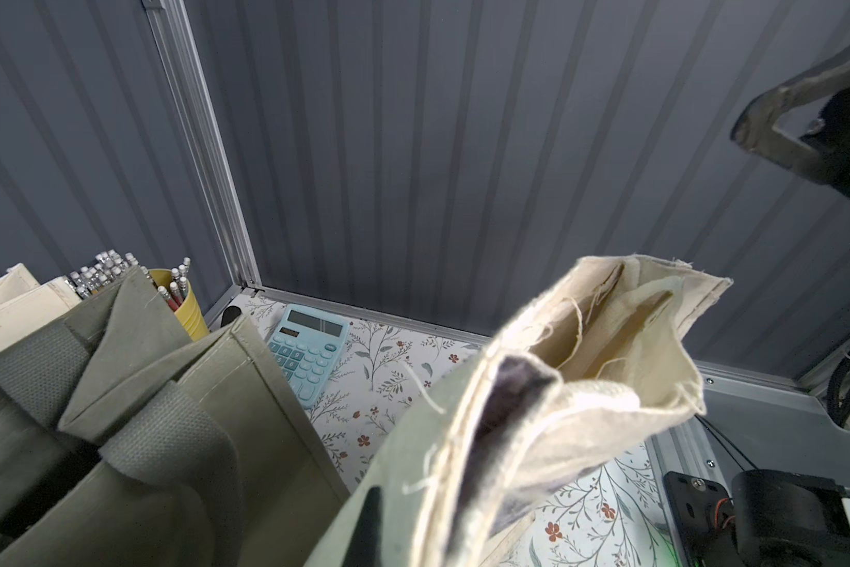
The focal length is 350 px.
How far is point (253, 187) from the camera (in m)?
0.59
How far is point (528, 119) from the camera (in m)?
0.43
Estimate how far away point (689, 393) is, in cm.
10.7
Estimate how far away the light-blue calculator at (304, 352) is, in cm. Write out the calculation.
Actual span ~ 11.7 cm
Opposite edges: (271, 336), (334, 368)
Span in pixels = sqrt((334 - 271)**2 + (368 - 336)**2) = 71 px
Depth = focal length * actual span / span in pixels = 350 * 11.7 / 71 = 57.7 cm
